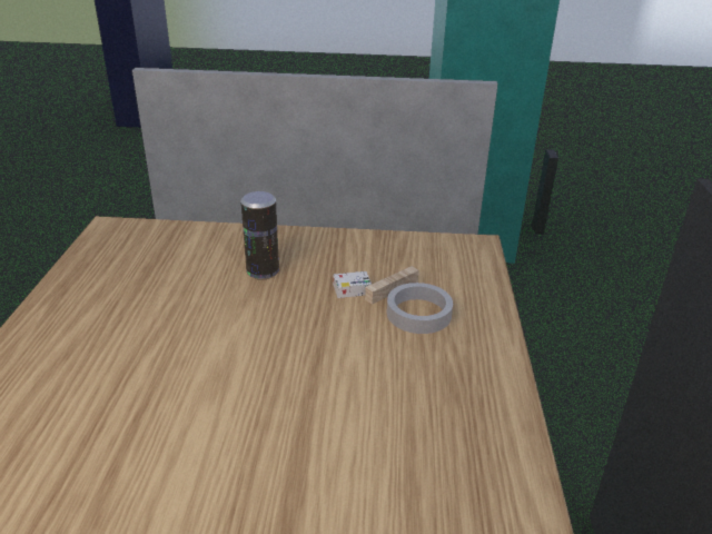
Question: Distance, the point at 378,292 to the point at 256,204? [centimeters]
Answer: about 22.5 centimeters

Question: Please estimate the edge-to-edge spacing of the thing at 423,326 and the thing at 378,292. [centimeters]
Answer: about 1.3 centimeters

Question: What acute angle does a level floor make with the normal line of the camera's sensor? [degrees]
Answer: about 32 degrees

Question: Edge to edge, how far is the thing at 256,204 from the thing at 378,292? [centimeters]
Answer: about 15.4 centimeters

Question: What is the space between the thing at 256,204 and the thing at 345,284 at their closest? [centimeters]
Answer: about 9.3 centimeters

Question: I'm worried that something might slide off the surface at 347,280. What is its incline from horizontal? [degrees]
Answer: about 2 degrees

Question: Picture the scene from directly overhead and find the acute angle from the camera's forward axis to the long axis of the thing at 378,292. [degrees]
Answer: about 49 degrees

